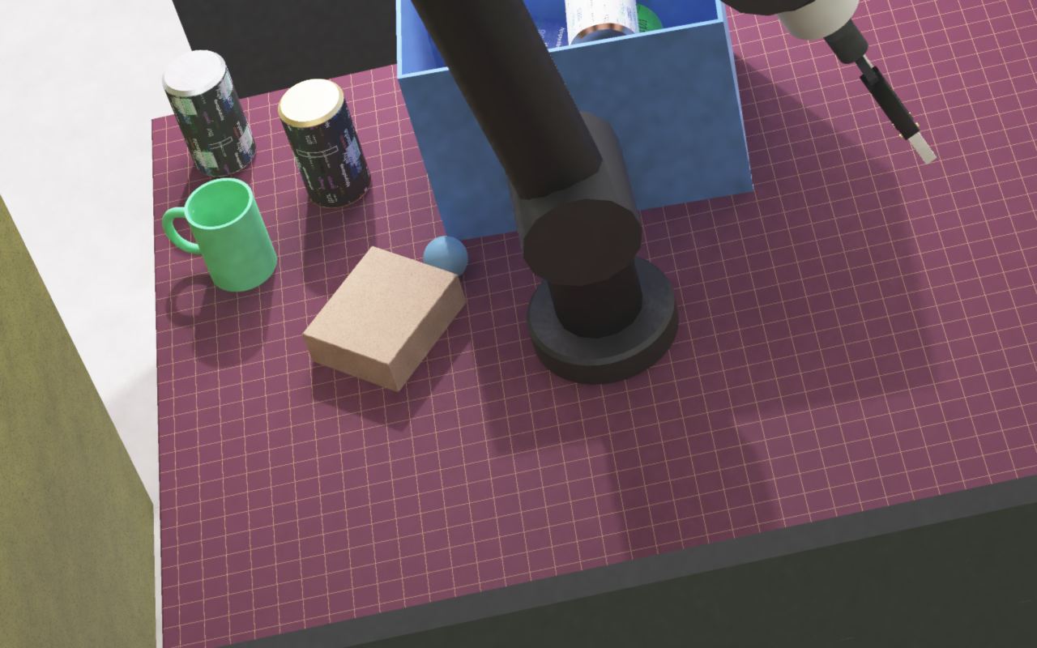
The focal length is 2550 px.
A straight line from the can at <325, 143> to the mug at <226, 234> would be 13 cm long.
From the lens, the ball at <446, 254> is about 242 cm away.
From the lens, the box at <385, 318> is about 237 cm away.
